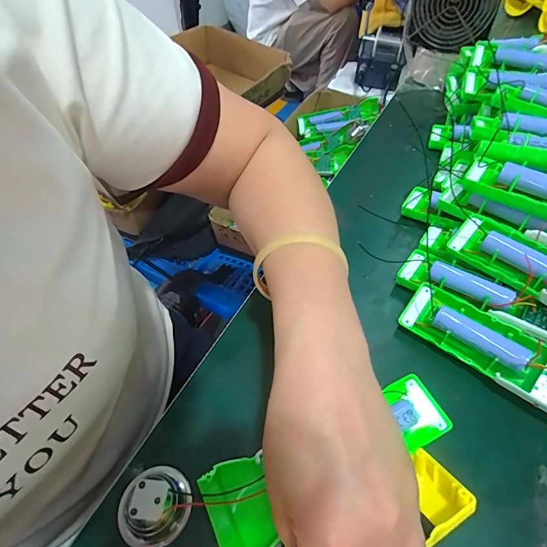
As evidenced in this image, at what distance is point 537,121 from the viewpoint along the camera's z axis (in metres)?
0.370

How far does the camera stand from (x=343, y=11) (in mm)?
1667

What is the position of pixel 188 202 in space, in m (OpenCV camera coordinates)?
(-0.154, -0.129, 0.672)

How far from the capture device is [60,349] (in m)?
0.178

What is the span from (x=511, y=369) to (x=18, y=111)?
329 millimetres

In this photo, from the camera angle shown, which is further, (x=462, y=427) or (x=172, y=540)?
(x=462, y=427)

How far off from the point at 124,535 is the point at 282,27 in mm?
2124

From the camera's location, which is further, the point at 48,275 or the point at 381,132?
the point at 381,132

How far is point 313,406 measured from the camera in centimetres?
16.9

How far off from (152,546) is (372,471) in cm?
15.4

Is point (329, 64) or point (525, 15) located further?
point (329, 64)

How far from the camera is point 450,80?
1.811 ft

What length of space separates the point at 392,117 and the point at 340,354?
49.5 centimetres

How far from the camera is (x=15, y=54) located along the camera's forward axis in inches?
5.57

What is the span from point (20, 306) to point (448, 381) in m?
0.287

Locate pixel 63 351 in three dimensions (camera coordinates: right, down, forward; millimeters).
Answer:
(-100, 37, 179)

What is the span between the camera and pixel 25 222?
0.158 m

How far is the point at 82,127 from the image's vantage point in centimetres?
18.5

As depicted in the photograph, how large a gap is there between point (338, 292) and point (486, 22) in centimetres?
58.7

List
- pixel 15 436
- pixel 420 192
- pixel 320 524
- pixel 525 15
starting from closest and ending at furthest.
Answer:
1. pixel 320 524
2. pixel 15 436
3. pixel 420 192
4. pixel 525 15

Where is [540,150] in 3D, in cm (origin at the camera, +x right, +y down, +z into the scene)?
(23.9, -11.0, 33.2)

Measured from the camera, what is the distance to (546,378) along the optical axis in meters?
0.263

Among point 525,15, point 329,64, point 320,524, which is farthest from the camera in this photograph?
point 329,64
